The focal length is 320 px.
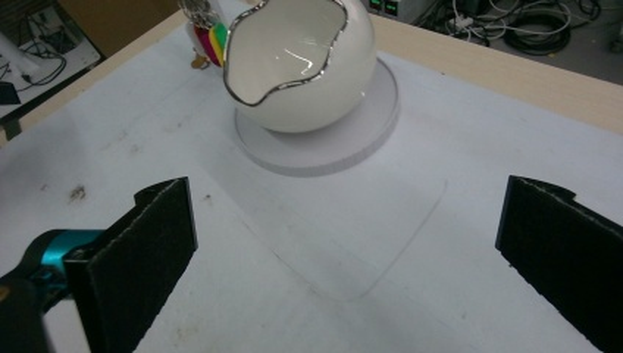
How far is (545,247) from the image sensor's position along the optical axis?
0.257ft

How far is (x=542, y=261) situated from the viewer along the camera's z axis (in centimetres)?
8.0

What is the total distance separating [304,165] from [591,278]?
0.223 metres

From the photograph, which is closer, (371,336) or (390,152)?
(371,336)

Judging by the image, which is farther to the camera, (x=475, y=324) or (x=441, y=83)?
(x=441, y=83)

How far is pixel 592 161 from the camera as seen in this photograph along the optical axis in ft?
0.784

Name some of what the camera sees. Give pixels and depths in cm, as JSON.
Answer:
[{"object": "bowl", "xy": [297, 62], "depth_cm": 32.7}]

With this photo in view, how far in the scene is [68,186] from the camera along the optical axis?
13.71 inches

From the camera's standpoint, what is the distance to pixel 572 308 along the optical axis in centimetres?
7.3

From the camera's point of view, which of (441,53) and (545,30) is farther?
(545,30)

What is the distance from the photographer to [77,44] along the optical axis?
5.832 ft

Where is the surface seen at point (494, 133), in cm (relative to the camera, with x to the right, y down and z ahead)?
(15.5, -3.6, 27.0)

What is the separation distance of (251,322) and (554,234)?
204 mm

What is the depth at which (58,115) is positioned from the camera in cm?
43.0

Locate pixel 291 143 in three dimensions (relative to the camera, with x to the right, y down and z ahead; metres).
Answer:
(-0.018, -0.030, 0.295)

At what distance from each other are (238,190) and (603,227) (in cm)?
26.3

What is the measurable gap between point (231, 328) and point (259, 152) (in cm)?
15.0

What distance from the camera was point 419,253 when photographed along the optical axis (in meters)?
0.229
